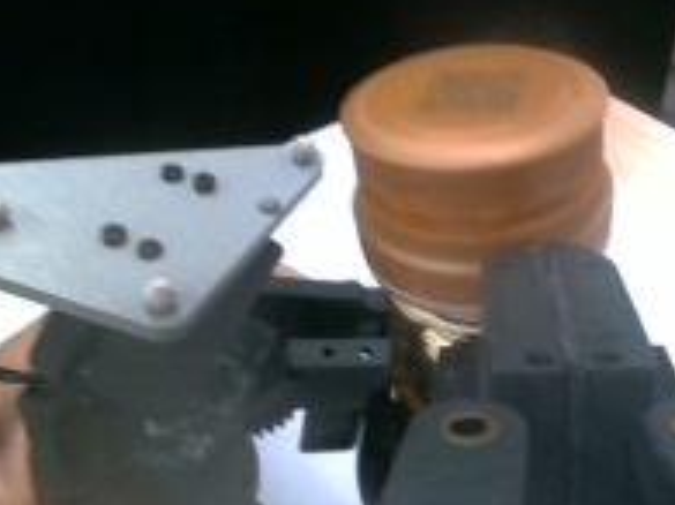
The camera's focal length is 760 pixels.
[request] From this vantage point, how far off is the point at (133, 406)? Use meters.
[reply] Around 0.175 m.
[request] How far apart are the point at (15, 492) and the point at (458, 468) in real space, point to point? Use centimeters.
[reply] Best guess: 15.5 cm.
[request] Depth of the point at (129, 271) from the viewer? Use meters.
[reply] About 0.140 m from the camera.
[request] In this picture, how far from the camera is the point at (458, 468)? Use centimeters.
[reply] About 6.3 cm.
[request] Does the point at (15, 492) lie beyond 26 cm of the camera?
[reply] No
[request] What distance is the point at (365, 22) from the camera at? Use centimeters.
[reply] Close to 121.7 cm.
